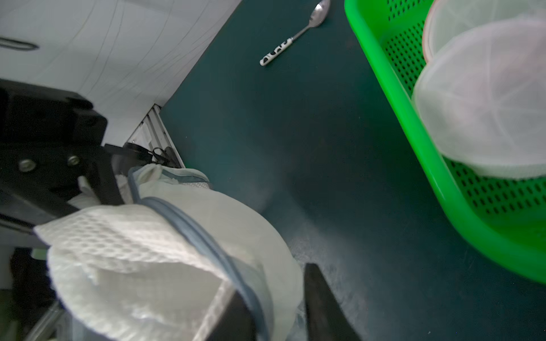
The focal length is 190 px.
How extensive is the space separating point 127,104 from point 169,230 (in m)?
0.69

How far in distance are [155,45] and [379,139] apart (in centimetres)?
60.5

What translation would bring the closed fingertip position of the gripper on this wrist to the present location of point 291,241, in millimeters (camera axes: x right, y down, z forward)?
(18, 63, 215)

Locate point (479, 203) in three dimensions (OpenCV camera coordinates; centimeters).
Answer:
(23.2, 4.1, 22.2)

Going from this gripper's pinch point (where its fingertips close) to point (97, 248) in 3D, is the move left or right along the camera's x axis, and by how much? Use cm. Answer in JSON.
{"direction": "left", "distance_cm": 8.2}

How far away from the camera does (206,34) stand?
0.57 m

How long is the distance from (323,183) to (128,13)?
579mm

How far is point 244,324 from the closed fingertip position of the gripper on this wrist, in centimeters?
3.3

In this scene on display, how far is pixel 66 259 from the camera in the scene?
0.08 metres

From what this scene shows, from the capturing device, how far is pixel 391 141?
0.29m

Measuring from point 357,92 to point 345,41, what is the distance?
0.380ft

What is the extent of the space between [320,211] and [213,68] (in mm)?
482

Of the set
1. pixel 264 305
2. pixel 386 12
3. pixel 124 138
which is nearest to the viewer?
pixel 264 305

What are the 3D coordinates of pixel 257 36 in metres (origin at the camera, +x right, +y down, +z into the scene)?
(-0.058, -0.312, 0.497)

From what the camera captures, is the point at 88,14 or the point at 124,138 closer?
the point at 88,14

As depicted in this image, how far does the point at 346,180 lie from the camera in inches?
11.78

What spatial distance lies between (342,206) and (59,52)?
689 mm

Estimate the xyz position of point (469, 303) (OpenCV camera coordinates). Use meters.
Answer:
(0.204, 0.139, 0.206)

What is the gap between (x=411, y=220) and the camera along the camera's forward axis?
249 mm

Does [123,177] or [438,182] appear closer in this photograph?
[123,177]

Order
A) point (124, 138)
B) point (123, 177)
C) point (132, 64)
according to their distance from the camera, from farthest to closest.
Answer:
point (124, 138) → point (132, 64) → point (123, 177)

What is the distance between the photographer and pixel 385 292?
239 millimetres

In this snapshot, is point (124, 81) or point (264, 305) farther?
point (124, 81)

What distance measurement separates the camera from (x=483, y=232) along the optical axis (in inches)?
5.79

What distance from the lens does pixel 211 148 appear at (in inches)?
18.03

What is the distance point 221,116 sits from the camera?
474 mm

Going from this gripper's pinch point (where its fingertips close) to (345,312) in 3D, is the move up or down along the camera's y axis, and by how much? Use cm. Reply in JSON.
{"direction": "down", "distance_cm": 12.9}
